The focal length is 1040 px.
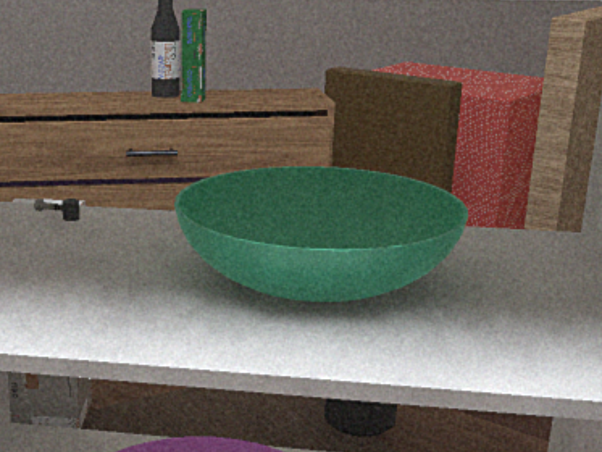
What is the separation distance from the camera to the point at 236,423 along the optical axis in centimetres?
98.9

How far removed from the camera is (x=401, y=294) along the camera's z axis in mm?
708

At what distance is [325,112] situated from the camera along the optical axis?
219.0 cm

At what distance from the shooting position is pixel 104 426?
96.7 cm

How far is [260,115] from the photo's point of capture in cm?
224.7

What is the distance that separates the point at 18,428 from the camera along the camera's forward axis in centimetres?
93.3
